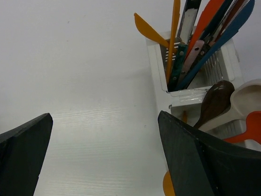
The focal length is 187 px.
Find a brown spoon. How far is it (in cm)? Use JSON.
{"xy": [216, 100], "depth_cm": 21.5}
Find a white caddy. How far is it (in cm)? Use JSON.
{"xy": [225, 59], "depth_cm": 22.8}
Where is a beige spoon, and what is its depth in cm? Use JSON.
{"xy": [247, 97], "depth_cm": 19.4}
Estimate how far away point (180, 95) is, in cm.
23.4
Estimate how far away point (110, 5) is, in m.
0.431
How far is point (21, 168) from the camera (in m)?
0.097
